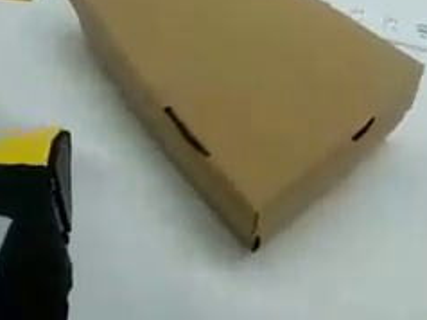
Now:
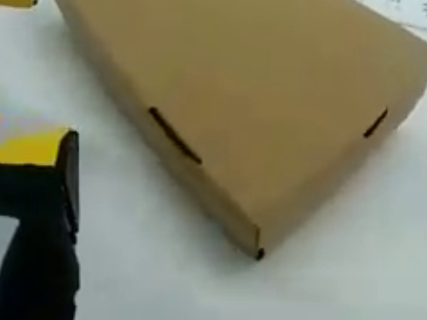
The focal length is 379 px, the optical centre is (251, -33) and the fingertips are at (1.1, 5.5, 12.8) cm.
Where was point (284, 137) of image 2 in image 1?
[281, 137]
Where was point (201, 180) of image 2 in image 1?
[208, 173]
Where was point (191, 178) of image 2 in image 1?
[197, 172]
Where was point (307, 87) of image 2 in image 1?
[303, 95]
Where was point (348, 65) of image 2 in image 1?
[341, 77]
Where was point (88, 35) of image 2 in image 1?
[109, 44]
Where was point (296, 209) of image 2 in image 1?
[290, 202]
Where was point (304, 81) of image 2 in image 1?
[300, 90]
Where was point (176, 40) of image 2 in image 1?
[189, 50]
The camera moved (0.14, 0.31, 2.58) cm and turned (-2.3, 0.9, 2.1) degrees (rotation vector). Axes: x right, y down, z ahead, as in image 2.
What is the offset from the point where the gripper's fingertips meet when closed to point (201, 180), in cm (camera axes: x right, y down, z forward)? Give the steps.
Match in image 1: (208, 173)
Lens distortion: significant, but it mostly cancels in the depth
With the camera's turn undone = (208, 173) rotated by (2.3, -0.9, -2.1) degrees = (210, 156)
Disparity in y = 156 - 180 = -24 px
Pixels from centre = 156 - (-33) = 189 px
Depth = (focal length * move down - pixels from centre * move ahead) / disparity = (379 * 0.31 - 189 * 2.58) / (-24) = (117.49 - 487.62) / (-24) = -370.13 / (-24) = 15.4 cm
Right of the camera: about -2.3 cm
Down from the camera: about 9.8 cm
From the fingertips = (right, down, depth) - fingertips = (-2.3, 9.8, 15.4) - (1.1, 5.5, 12.8) = (-3.4, 4.3, 2.6) cm
Would the fingertips close on that exact spot? no
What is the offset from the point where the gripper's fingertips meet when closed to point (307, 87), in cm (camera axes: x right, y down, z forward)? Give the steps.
Match in image 1: (303, 95)
Lens distortion: too large to triangulate
Depth: about 18.6 cm
Right of the camera: about 2.9 cm
Down from the camera: about 6.1 cm
From the fingertips = (right, down, depth) - fingertips = (2.9, 6.1, 18.6) - (1.1, 5.5, 12.8) = (1.8, 0.6, 5.8) cm
Would the fingertips close on that exact spot? no
